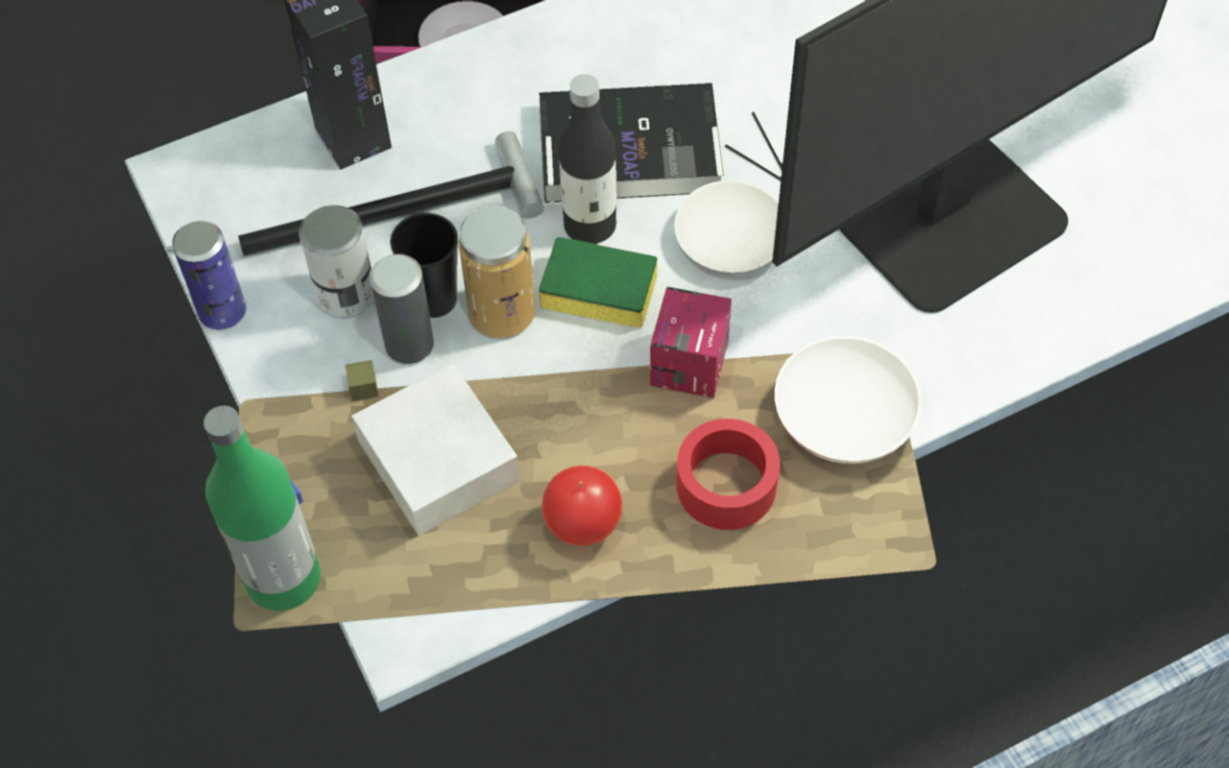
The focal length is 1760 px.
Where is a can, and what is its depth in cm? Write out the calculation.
Location: (209, 275)
Edges: (186, 283), (233, 267)
Apparent size = √((233 - 186)² + (283 - 267)²) = 50 px
Physical size ≈ 5.1 cm
Depth = focal length × physical size / apparent size = 1760 × 5.1 / 50 = 179.5 cm
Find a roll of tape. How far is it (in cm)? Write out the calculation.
Location: (735, 444)
Edges: (728, 419), (728, 529)
Apparent size = 529 - 419 = 110 px
Physical size ≈ 11.2 cm
Depth = focal length × physical size / apparent size = 1760 × 11.2 / 110 = 179.2 cm
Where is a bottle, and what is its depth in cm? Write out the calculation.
Location: (259, 517)
Edges: (216, 521), (294, 493)
Apparent size = √((294 - 216)² + (521 - 493)²) = 83 px
Physical size ≈ 7.3 cm
Depth = focal length × physical size / apparent size = 1760 × 7.3 / 83 = 154.8 cm
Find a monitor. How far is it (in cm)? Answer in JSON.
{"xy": [932, 124], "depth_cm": 176.6}
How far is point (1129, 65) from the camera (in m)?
2.10
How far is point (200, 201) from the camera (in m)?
2.01
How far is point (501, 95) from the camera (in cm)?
208.9
